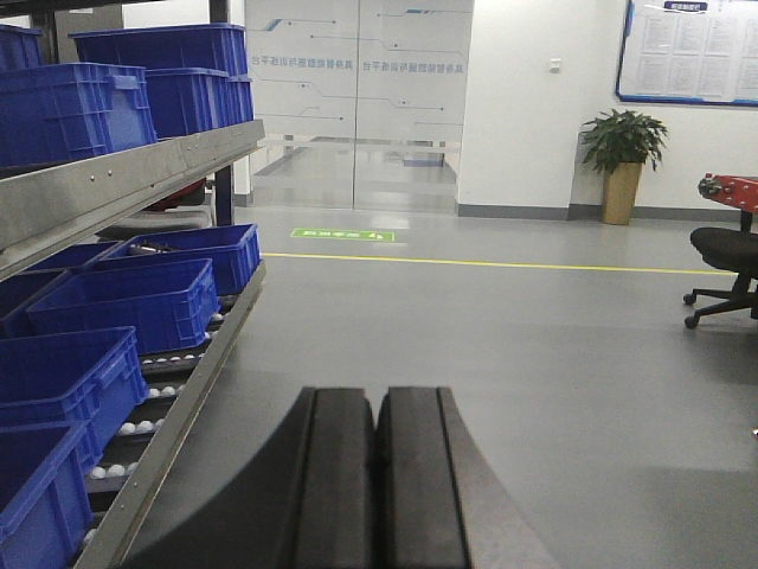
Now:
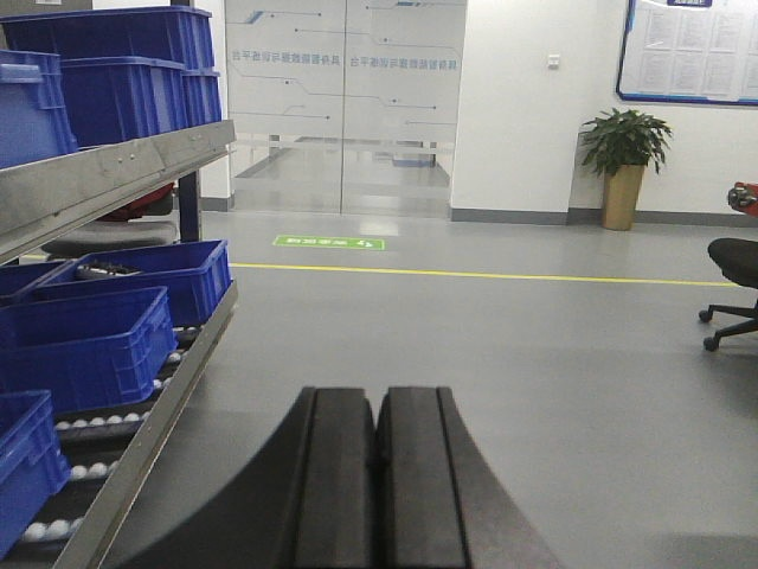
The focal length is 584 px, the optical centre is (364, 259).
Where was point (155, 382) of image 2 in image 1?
[206, 333]
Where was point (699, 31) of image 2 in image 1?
[695, 35]
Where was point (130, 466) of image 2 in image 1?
[193, 391]
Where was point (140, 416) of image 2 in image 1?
[196, 356]
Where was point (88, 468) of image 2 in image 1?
[160, 390]
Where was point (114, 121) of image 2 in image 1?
[178, 119]
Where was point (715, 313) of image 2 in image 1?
[699, 296]
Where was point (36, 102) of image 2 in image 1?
[132, 103]
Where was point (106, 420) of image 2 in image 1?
[168, 359]
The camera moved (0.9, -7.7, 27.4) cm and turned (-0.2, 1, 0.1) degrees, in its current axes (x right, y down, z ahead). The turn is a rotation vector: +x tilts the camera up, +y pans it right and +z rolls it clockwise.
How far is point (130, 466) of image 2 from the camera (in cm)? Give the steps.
Same point in image 1: (193, 391)
Lens distortion: small
With the camera's turn undone = (193, 391) rotated by (0.2, -1, -0.1) degrees = (182, 390)
Disparity in y = 390 - 466 = -76 px
Pixels from centre = 390 - 259 = 131 px
Depth = (focal length · move down - pixels from centre · move ahead) / disparity = (584 · (-7.7) - 131 · 27.4) / (-76) = (-4496.8 - 3589.4) / (-76) = -8086.2 / (-76) = 106.4 cm
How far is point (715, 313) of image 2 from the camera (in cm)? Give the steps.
Same point in image 1: (699, 296)
Lens distortion: small
With the camera's turn undone = (699, 296) rotated by (0.2, -1, -0.1) degrees = (686, 293)
Disparity in x = 686 - 715 = -29 px
Pixels from centre = 686 - 364 = 322 px
Depth = (focal length · move right - pixels from centre · move ahead) / disparity = (584 · 0.9 - 322 · 27.4) / (-29) = (525.6 - 8822.8) / (-29) = -8297.2 / (-29) = 286.1 cm
